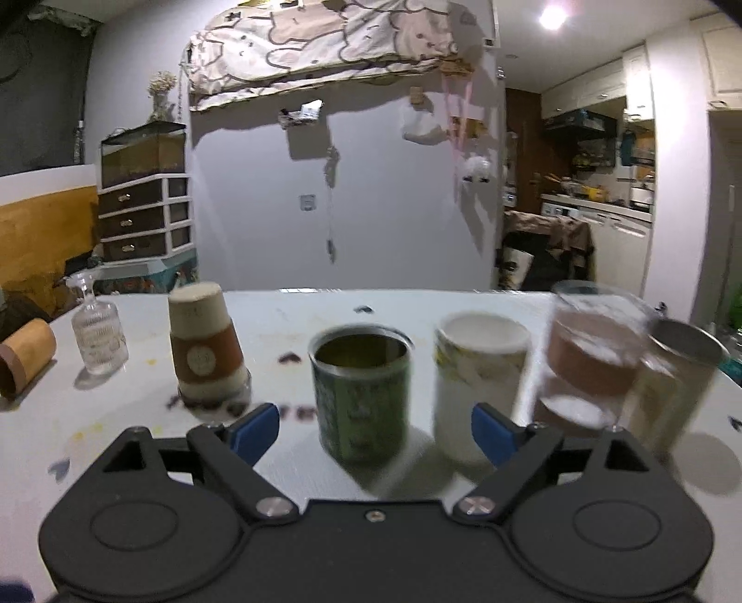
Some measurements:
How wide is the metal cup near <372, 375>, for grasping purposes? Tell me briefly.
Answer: The width across the metal cup near <372, 375> works out to 6.2 cm.
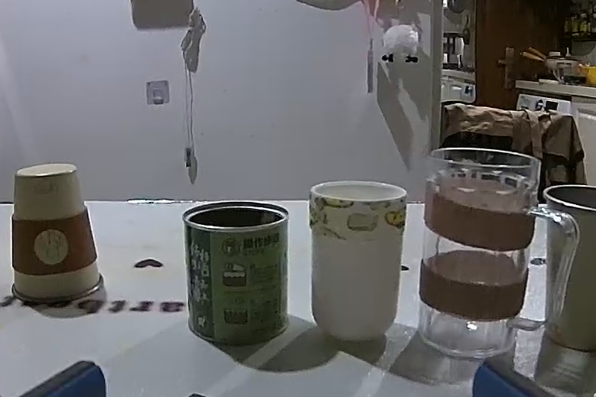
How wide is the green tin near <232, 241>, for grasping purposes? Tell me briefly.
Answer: The width across the green tin near <232, 241> works out to 6.6 cm.
